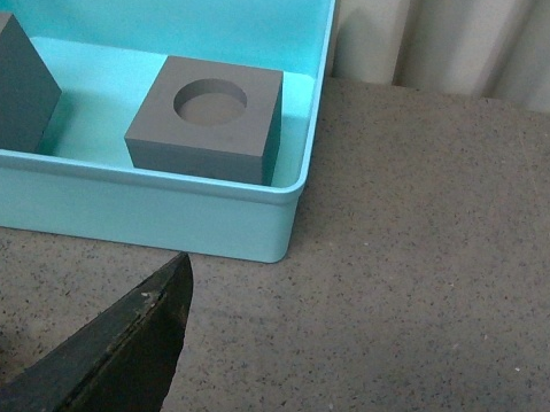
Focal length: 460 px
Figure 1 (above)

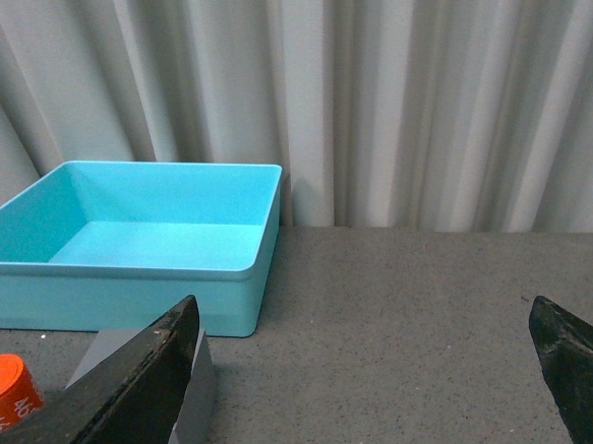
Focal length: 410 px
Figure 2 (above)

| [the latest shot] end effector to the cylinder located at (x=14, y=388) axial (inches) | 4.4 |
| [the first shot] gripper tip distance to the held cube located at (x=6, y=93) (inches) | 13.0 |
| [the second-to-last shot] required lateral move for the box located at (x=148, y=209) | left |
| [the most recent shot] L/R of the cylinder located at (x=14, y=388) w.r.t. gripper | left |
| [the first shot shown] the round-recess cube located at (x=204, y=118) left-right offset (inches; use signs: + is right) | -4.0 |
